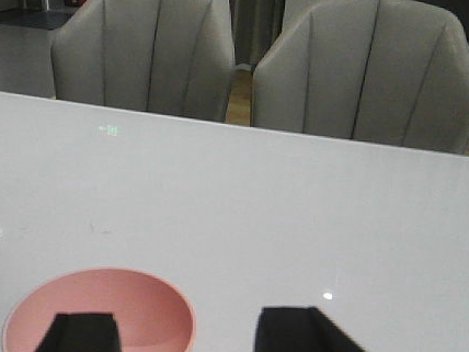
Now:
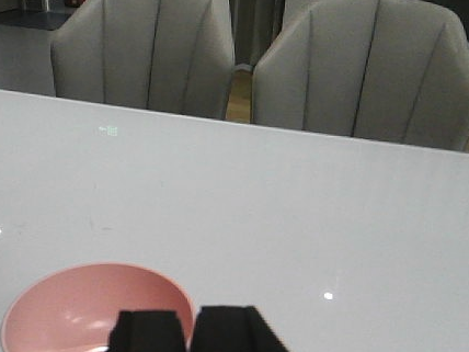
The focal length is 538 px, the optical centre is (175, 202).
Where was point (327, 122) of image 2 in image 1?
[326, 123]
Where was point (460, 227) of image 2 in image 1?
[460, 231]
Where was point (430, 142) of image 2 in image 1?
[429, 143]
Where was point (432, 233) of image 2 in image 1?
[431, 236]
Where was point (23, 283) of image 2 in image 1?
[23, 287]
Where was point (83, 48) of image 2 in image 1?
[83, 49]
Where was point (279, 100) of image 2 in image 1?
[279, 101]
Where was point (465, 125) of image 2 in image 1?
[464, 127]
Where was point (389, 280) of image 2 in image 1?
[389, 284]
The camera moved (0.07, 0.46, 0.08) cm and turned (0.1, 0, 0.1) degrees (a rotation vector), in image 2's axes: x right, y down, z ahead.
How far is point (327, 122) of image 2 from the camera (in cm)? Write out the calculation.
Same point in image 1: (326, 123)
Lens distortion: small
Corrected for the turn = (326, 123) rotated by (-0.1, 0, -0.1) degrees = (326, 124)
Disparity in y = 124 − 122 = 2 px, too small to triangulate
Depth ≈ 122.0 cm
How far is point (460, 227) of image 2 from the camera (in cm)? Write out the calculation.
Same point in image 1: (460, 231)
Lens distortion: small
Corrected for the turn = (460, 231) rotated by (-0.1, 0, -0.1) degrees = (460, 231)
Disparity in y = 231 − 227 = 4 px, too small to triangulate
Depth ≈ 61.5 cm
